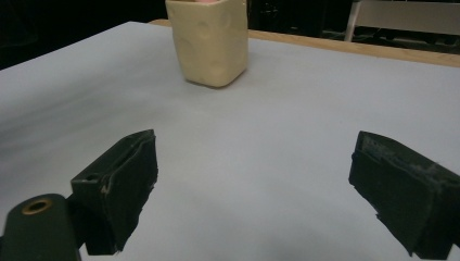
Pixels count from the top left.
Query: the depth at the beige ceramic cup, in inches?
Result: 11.0 in.
